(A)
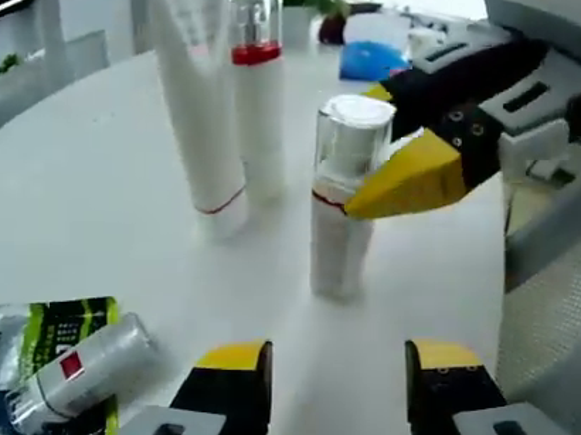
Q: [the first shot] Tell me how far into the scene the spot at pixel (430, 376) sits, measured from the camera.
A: 0.075 m
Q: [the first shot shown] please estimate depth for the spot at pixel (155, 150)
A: 0.335 m
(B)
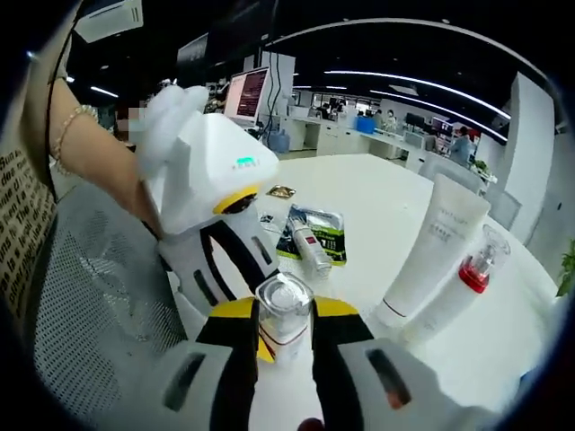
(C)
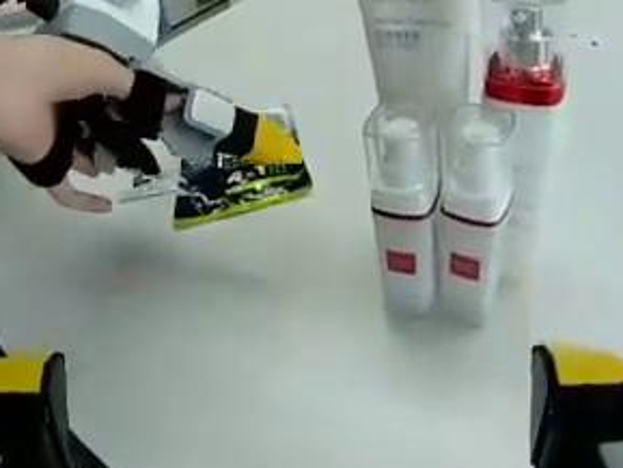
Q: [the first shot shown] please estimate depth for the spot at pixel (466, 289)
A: 0.184 m
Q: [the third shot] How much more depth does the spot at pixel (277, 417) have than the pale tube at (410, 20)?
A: 0.041 m
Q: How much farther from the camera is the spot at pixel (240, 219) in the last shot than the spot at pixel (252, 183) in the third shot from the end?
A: 0.099 m
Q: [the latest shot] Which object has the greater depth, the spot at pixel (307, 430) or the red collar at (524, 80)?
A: the spot at pixel (307, 430)
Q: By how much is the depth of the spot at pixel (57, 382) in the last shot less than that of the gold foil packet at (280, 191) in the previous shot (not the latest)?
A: 0.398 m
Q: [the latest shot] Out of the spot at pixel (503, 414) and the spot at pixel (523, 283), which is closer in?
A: the spot at pixel (503, 414)
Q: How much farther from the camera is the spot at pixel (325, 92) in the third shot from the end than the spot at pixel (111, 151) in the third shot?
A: 0.192 m
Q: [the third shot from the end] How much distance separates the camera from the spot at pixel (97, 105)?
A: 0.498 m
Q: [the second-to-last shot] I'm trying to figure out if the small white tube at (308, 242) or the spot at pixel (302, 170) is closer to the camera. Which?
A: the small white tube at (308, 242)
